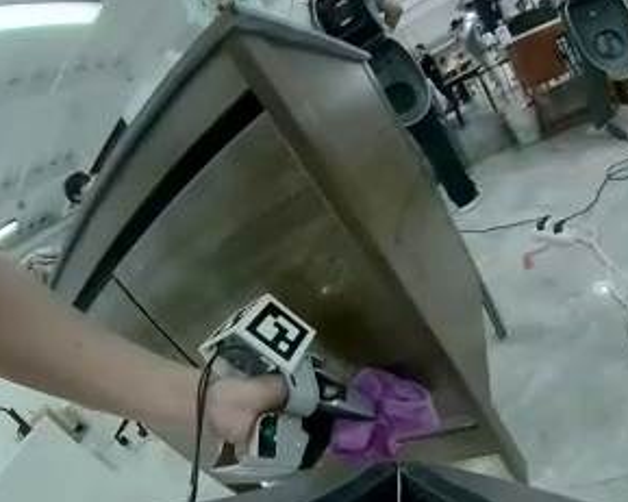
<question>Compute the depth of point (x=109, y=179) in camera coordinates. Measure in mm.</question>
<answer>396 millimeters</answer>
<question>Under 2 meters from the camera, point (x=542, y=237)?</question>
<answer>Yes</answer>
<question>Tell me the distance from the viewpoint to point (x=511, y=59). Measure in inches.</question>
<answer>79.0 inches</answer>
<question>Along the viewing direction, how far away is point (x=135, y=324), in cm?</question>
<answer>52.6 centimeters</answer>
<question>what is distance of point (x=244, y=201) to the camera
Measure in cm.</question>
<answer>34.3 centimeters</answer>
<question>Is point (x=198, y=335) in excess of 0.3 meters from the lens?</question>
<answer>Yes</answer>
